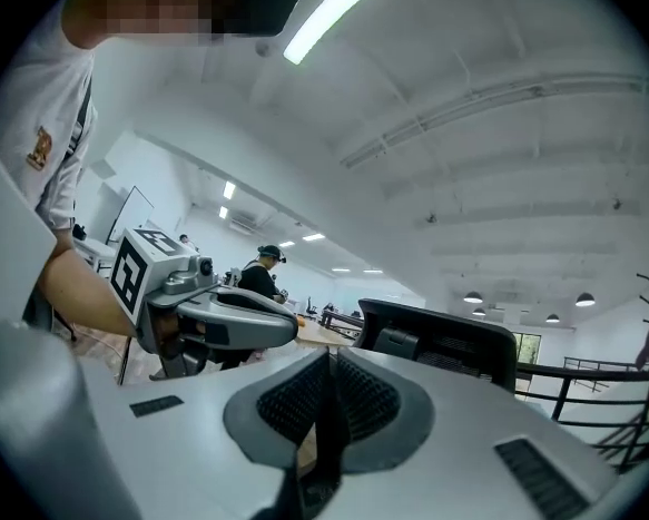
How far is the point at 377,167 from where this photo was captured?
3.171 meters

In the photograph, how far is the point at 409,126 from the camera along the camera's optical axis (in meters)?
2.044

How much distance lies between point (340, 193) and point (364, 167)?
31.61 inches

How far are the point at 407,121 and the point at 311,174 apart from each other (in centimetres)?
185.8

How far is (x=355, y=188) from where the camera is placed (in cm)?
347.8

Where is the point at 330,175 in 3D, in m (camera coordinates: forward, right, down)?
(3.120, 0.102, -1.672)

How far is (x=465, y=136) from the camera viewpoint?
6.263 feet

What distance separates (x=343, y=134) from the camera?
8.674 ft

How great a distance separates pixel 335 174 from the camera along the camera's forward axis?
10.411ft

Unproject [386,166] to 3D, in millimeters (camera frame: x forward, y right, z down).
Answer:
(3078, 1268, -1930)

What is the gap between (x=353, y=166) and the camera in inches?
126.44

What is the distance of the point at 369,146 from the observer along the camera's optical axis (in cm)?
266.5

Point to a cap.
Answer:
(269, 252)

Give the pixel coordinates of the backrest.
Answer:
(441, 339)

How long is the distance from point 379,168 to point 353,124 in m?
1.104

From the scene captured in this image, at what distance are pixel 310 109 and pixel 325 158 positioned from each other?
3.096 feet
